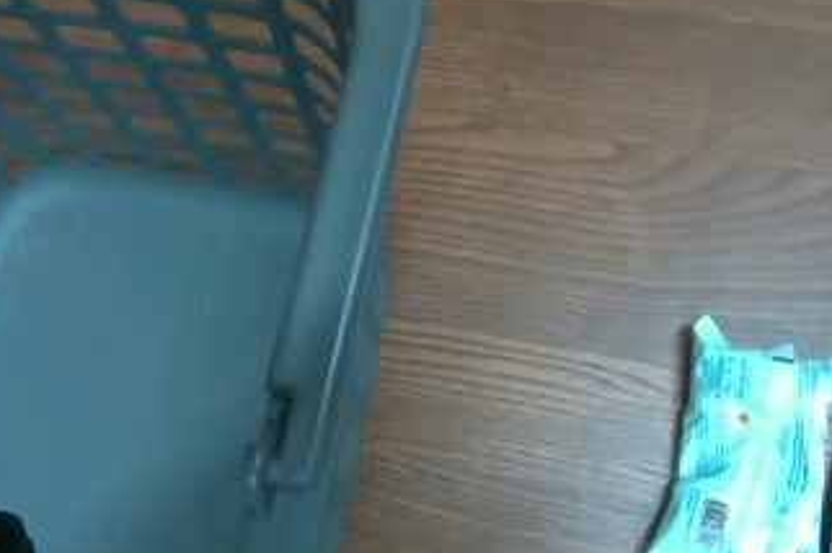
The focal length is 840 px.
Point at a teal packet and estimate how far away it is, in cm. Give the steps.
Location: (740, 525)
Endpoints: (680, 445), (822, 474)
Size in the image = sqrt((822 - 680)**2 + (474 - 445)**2) = 145 px
True size ~ 6.7 cm
Depth = focal length * true size / size in the image = 840 * 6.7 / 145 = 38.8 cm
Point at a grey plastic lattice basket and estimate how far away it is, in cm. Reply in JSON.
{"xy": [29, 29], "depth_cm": 33.0}
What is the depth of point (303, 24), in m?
0.283
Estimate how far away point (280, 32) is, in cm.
29.4
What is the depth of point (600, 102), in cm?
48.9
